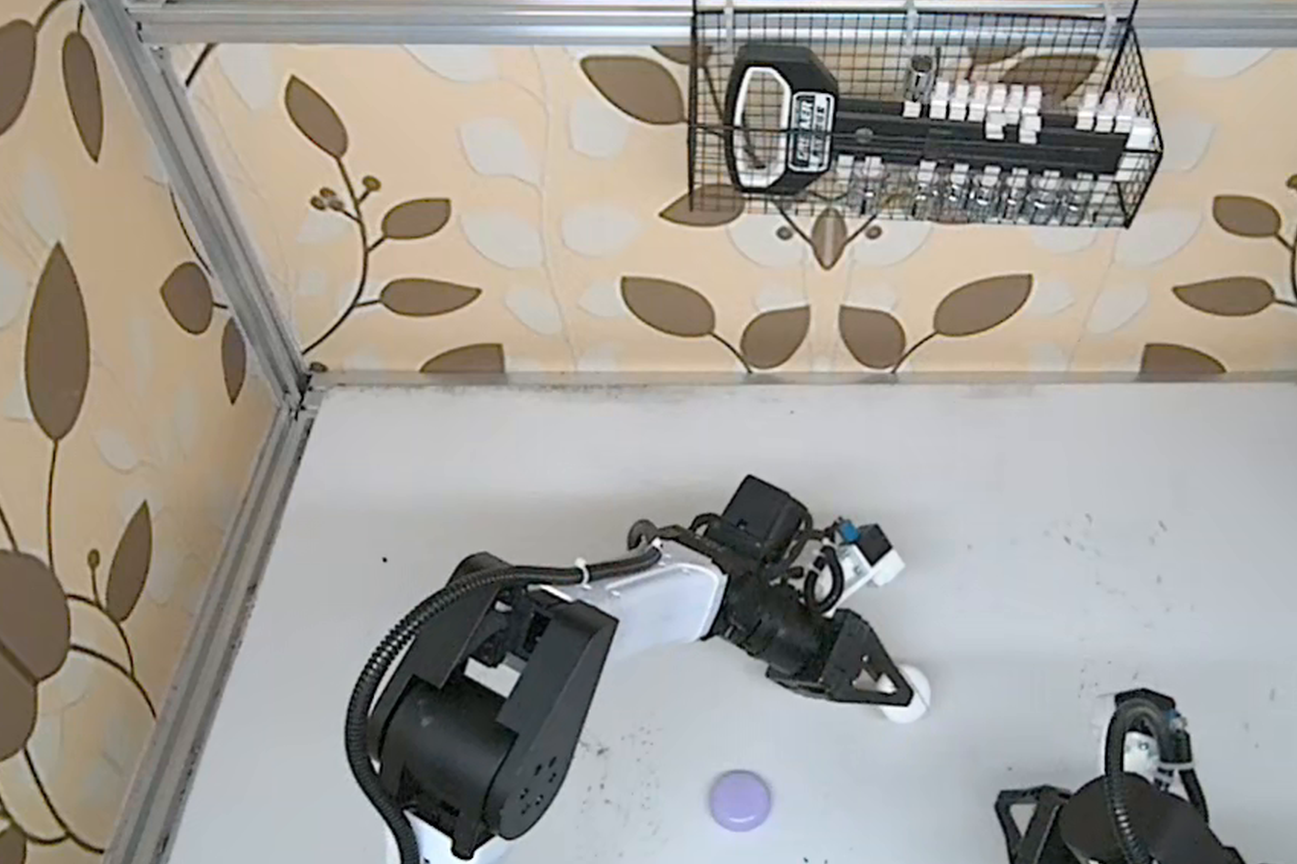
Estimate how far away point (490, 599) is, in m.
0.59
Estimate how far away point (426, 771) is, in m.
0.57
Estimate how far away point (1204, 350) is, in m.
1.24
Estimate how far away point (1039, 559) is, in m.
1.10
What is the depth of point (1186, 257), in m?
1.13
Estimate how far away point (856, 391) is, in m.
1.24
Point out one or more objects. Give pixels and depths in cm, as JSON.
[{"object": "purple earbud charging case", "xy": [734, 799], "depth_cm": 91.7}, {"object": "white earbud charging case", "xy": [917, 707], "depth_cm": 92.9}]
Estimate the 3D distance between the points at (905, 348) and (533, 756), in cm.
78.9
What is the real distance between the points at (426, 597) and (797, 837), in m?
0.48
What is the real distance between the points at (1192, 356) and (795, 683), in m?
0.65
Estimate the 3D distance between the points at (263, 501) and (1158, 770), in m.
0.93
